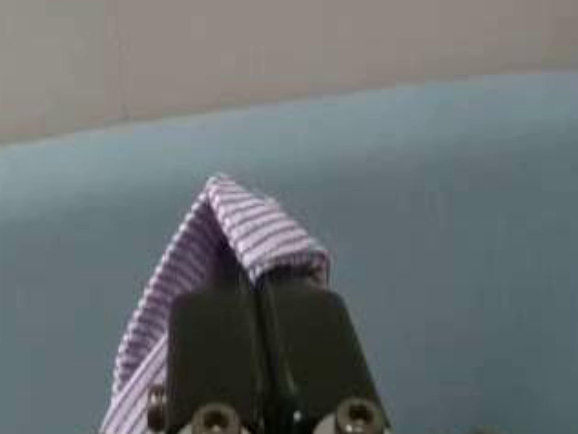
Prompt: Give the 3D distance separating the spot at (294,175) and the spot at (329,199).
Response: Best guess: 46mm.

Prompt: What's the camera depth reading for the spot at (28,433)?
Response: Approximately 585mm.

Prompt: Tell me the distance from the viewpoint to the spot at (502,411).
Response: 822mm or so.

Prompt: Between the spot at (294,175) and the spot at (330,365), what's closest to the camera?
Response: The spot at (330,365), it seems.

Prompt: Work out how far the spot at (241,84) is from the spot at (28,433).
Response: roughly 384mm

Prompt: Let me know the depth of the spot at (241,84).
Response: Approximately 716mm.

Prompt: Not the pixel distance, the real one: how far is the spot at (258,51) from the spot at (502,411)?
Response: Best guess: 473mm.

